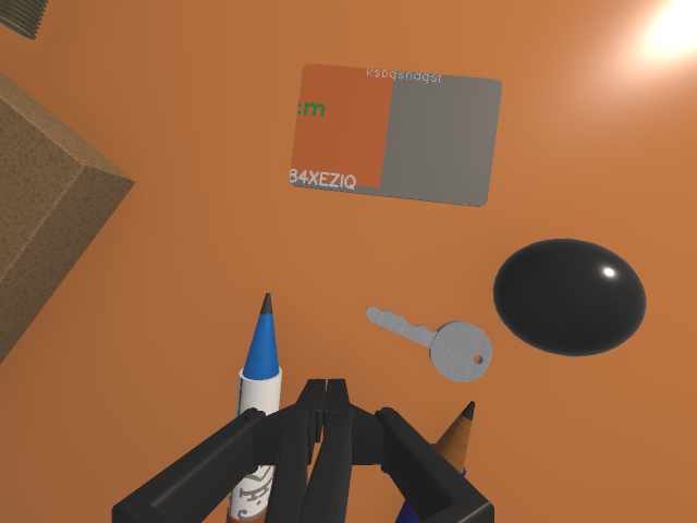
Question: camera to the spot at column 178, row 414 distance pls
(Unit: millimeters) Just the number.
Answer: 118

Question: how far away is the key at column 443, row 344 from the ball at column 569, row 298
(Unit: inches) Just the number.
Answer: 1.9

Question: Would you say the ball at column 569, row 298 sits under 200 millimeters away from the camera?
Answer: yes

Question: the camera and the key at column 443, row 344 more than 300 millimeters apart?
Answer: no

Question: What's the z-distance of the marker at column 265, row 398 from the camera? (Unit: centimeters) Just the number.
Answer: 10.0

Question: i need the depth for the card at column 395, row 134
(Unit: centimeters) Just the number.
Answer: 11.0

